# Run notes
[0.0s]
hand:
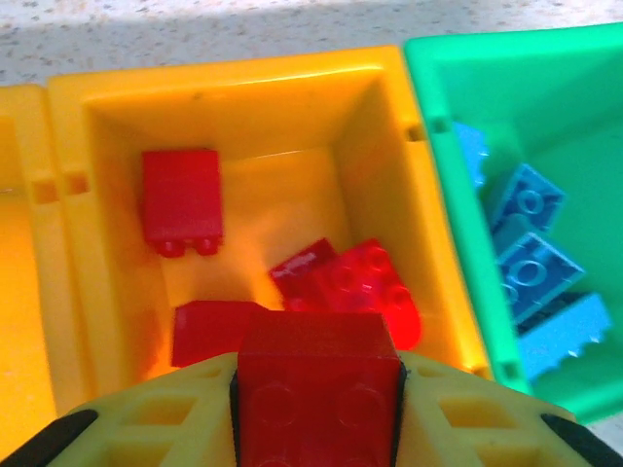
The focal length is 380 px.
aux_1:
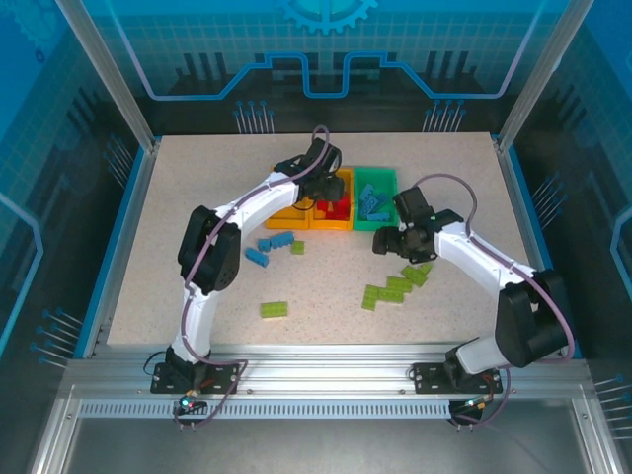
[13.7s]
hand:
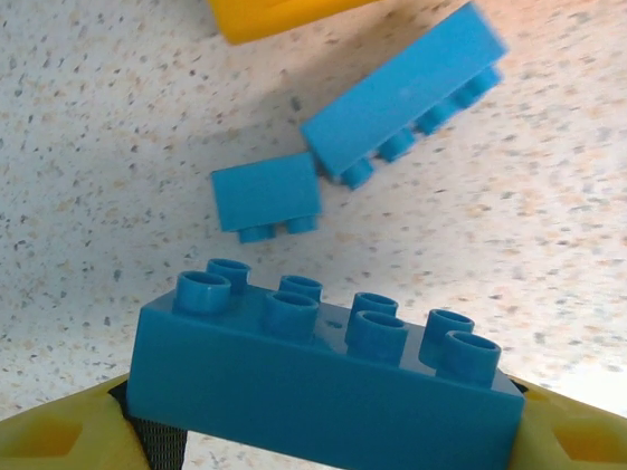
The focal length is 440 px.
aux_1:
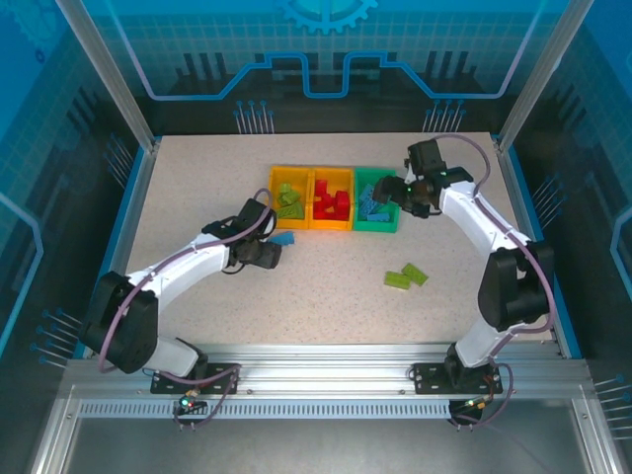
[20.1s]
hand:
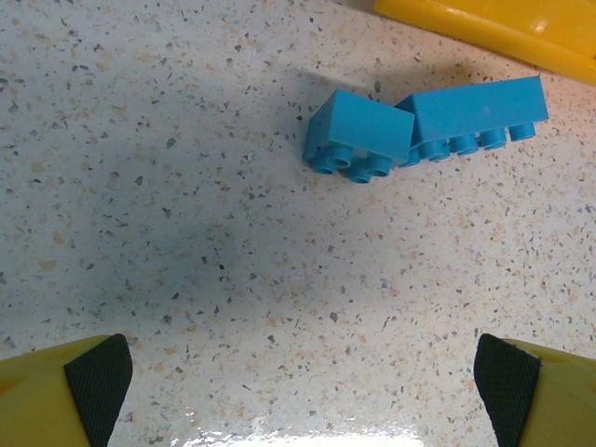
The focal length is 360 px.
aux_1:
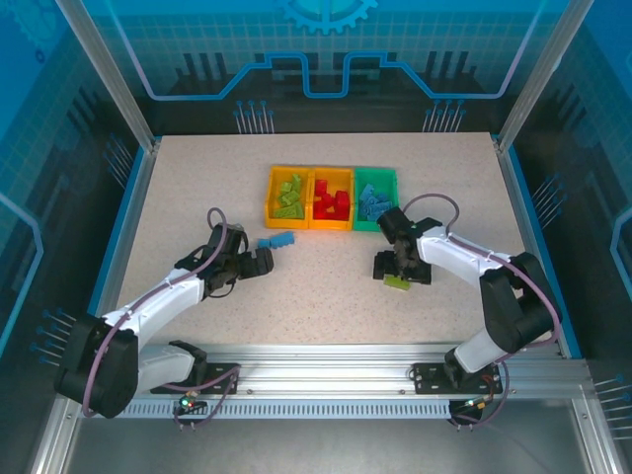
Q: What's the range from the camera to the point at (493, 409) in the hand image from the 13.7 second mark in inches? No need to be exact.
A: 3 inches
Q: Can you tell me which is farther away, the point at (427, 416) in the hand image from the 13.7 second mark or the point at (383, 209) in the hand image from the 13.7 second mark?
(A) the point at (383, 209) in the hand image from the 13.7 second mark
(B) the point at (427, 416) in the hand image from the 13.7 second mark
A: (A) the point at (383, 209) in the hand image from the 13.7 second mark
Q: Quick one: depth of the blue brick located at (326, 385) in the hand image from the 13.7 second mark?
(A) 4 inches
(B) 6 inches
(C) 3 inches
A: (C) 3 inches
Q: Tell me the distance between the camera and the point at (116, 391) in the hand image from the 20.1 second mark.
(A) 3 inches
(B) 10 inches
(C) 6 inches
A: (A) 3 inches
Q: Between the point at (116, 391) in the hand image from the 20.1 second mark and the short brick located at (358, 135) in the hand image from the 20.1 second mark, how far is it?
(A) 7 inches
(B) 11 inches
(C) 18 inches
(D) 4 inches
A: (D) 4 inches
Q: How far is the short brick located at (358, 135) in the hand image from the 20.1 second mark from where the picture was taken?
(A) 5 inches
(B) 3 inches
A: (A) 5 inches
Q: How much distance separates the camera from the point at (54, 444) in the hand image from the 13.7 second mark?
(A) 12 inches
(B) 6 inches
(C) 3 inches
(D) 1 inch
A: (C) 3 inches
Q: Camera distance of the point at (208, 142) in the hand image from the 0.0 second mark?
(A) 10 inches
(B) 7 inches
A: (B) 7 inches
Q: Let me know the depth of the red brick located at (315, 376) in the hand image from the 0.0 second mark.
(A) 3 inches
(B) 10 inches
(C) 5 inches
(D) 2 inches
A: (A) 3 inches
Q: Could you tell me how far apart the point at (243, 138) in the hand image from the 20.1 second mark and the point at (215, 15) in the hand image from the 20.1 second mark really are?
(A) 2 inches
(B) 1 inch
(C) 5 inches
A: (A) 2 inches
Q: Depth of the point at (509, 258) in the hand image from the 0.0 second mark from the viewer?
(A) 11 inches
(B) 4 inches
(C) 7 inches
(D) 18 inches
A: (C) 7 inches
